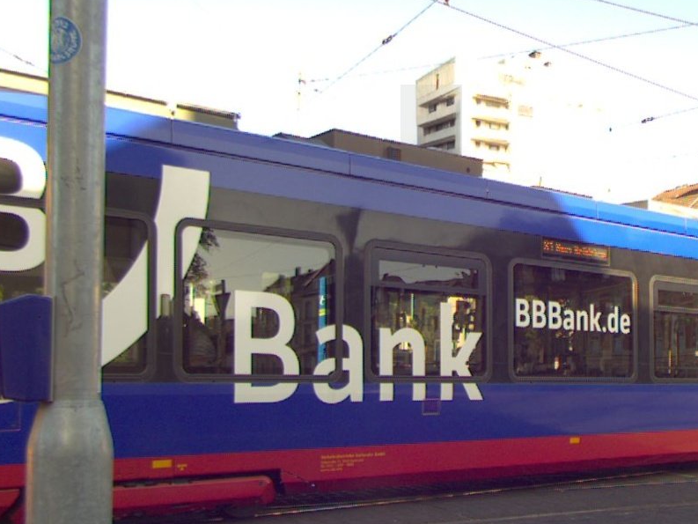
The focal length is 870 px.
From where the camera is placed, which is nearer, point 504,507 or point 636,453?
point 504,507

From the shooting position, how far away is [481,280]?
1205 cm

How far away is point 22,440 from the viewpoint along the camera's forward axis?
6.44 metres

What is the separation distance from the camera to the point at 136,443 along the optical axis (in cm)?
686

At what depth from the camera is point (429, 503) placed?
26.7 feet

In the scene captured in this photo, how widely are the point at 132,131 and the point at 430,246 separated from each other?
296 centimetres

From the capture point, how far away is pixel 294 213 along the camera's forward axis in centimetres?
794

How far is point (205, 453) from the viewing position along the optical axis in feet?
23.5

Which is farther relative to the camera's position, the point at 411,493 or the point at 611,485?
the point at 611,485

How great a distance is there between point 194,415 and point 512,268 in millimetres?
3836

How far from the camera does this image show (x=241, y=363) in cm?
749

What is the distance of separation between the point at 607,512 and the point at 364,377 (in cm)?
253

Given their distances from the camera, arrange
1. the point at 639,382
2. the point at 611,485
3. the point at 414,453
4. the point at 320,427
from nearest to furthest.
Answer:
the point at 320,427 → the point at 414,453 → the point at 611,485 → the point at 639,382

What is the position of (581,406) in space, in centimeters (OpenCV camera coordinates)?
(264, 157, 956)

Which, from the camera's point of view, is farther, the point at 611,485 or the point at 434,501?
the point at 611,485

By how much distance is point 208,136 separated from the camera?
7445mm

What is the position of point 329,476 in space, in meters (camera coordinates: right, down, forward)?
(-0.17, 1.88, 7.86)

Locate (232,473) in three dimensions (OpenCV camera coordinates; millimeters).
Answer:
(-960, 1697, 7250)

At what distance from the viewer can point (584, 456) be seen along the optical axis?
31.8 feet

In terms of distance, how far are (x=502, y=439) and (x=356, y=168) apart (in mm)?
3109

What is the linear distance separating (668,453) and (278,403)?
5.72m

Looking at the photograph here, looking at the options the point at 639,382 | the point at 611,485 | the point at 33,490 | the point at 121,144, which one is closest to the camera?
the point at 33,490

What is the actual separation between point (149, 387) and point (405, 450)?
257 cm
